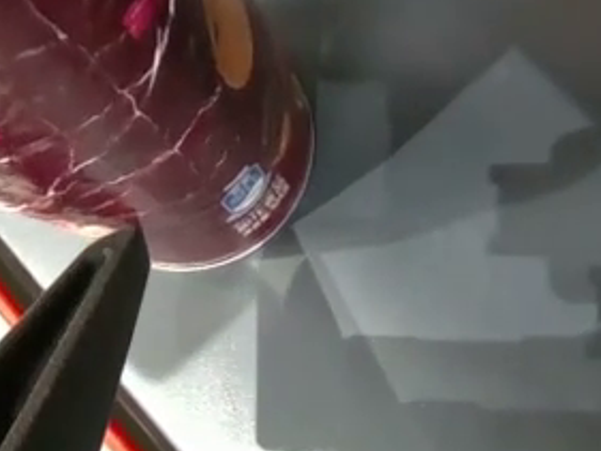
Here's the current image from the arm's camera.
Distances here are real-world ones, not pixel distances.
Q: distance between the spot at x=185, y=216 and the spot at x=595, y=122? Use a full sentence.
The 3D distance between the spot at x=185, y=216 and the spot at x=595, y=122 comes to 0.121 meters.
Q: distance between the spot at x=445, y=105 and the spot at x=311, y=362? Use a full sentence.
The 3D distance between the spot at x=445, y=105 and the spot at x=311, y=362 comes to 0.083 meters.
Q: distance between the spot at x=150, y=328 and the spot at x=480, y=24? Use a full sentence.
The 3D distance between the spot at x=150, y=328 and the spot at x=480, y=24 comes to 0.129 meters.
Quick one: depth of the spot at x=185, y=216? Use a full sentence.
The range from the camera to the spot at x=185, y=216 is 0.146 meters.
am i right that the spot at x=445, y=105 is further from camera than the spot at x=187, y=242
Yes or no?
yes
The spot at x=311, y=362: more than 0.36 meters from the lens or not? Yes or no?
no
Need depth of the spot at x=595, y=122 from the camera. Use a full sentence.
The camera sees the spot at x=595, y=122 at a depth of 0.194 meters.
